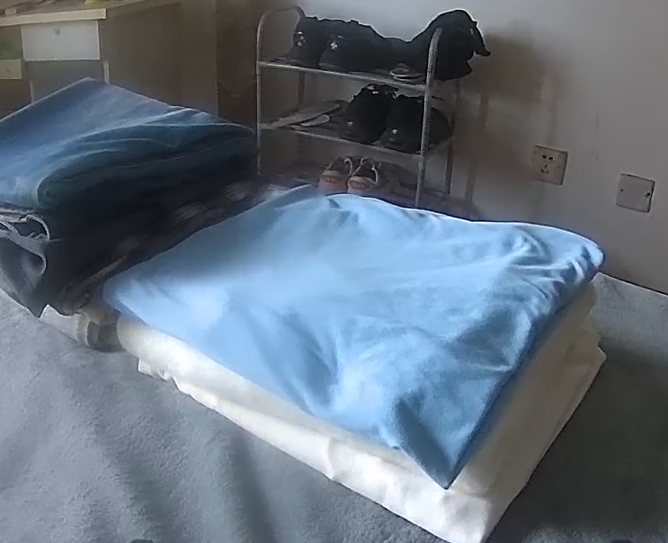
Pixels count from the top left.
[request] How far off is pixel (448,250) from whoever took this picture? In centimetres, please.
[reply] 44.1 centimetres or so.
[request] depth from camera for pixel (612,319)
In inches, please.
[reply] Maybe 22.2 inches.
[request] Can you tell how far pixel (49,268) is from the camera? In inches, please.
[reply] Estimated at 17.4 inches.
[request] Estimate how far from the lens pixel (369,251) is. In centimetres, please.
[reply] Approximately 44.8 centimetres.
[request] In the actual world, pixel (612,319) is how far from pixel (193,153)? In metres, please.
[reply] I get 0.385 metres.
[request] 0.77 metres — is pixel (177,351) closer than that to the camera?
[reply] yes
